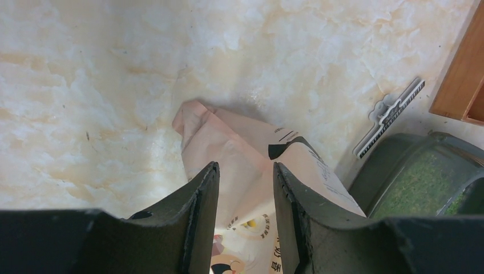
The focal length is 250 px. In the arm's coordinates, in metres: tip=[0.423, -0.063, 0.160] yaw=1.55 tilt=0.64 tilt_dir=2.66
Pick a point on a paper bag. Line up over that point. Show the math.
Paper bag: at (229, 139)
Where the gripper would land: (213, 128)
Offset right in the picture ≈ 0.011 m
Offset up in the picture ≈ -0.008 m
Picture right, in the arm's axes = (cos(yaw), sin(yaw)) = (cos(1.55), sin(1.55)) = (0.021, 1.000)
Picture up, in the arm's axes = (-sin(yaw), cos(yaw)) = (-1.000, 0.021)
Move = offset right × picture right + offset up × picture up = 0.011 × (0.021, 1.000) + (-0.008) × (-1.000, 0.021) = (0.008, 0.011) m
New position = tip + move = (0.423, -0.063) + (0.008, 0.011) = (0.431, -0.052) m
Length of the move = √(0.008² + 0.011²) = 0.014 m
Already lined up (within 0.02 m)? 0.014 < 0.02, so yes
